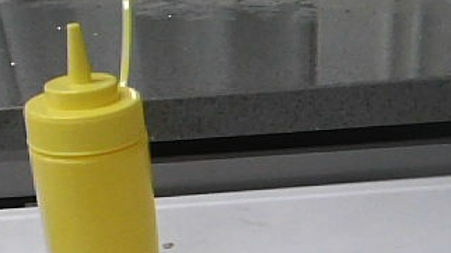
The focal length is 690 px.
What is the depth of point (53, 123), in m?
0.331
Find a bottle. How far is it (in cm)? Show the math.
Pixel: (87, 137)
Endpoints: (36, 191), (149, 181)
Apparent size = √((149 - 36)² + (191 - 181)²) = 113 px
Real size ≈ 5.8 cm
Distance = focal length × real size / apparent size = 690 × 5.8 / 113 = 35.4 cm
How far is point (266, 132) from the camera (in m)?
0.587
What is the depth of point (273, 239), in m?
0.534
